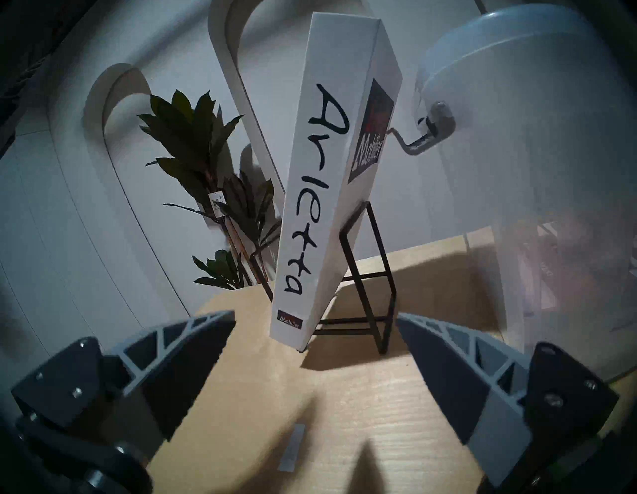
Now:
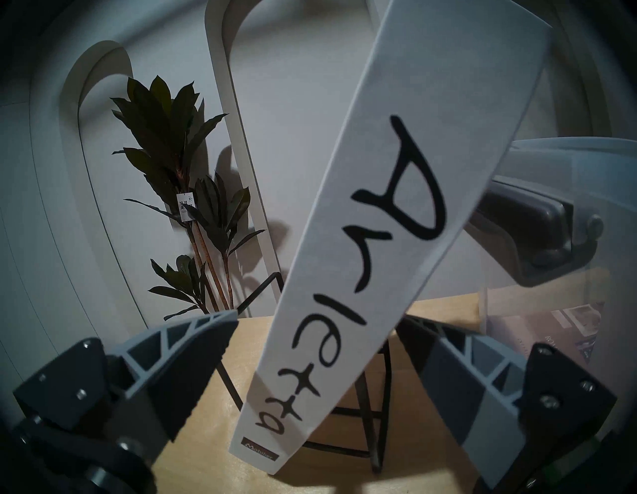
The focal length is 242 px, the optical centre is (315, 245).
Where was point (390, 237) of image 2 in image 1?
[328, 137]
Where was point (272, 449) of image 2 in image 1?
[297, 315]
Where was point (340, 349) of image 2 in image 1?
[320, 207]
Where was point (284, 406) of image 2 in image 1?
[299, 265]
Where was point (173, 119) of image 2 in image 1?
[196, 127]
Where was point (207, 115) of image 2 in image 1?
[225, 119]
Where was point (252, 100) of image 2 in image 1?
[264, 99]
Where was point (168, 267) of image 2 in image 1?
[208, 261]
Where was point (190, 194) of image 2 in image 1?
[220, 193]
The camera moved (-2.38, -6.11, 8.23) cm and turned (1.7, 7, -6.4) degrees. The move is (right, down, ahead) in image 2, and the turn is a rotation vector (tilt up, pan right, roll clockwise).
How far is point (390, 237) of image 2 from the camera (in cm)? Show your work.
Match in image 1: (328, 137)
Lens distortion: small
Without the rotation = (328, 137) rotated by (-1.7, -7, 6.4) degrees = (310, 146)
Disparity in y = 146 − 237 = -91 px
Pixels from centre = 146 − 245 = -99 px
Depth = (focal length × move down − pixels from centre × move ahead) ÷ disparity = (242 × (-6.11) − (-99) × 8.23) ÷ (-91) = (-1478.62 − (-814.77)) ÷ (-91) = -663.85 ÷ (-91) = 7.3 cm
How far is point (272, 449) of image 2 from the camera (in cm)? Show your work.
Match in image 1: (297, 315)
Lens distortion: too large to triangulate
Estimated depth ≈ 13.6 cm
